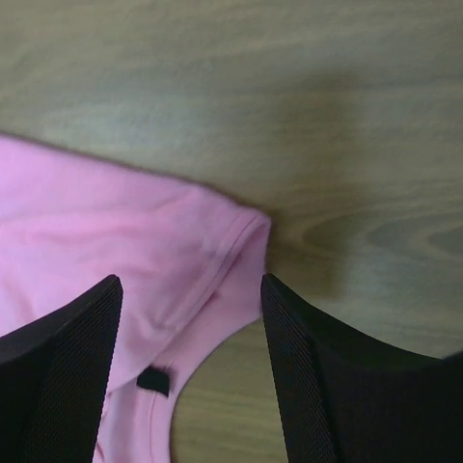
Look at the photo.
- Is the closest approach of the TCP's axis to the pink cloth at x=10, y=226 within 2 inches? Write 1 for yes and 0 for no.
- 0
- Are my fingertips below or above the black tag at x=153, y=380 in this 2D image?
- In the 2D image, the fingertips are above the black tag at x=153, y=380.
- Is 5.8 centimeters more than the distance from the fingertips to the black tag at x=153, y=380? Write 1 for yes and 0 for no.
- 0
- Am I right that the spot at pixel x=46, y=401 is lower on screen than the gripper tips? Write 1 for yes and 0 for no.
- 1.
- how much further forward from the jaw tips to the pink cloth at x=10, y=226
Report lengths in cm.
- 5.4 centimeters ahead.
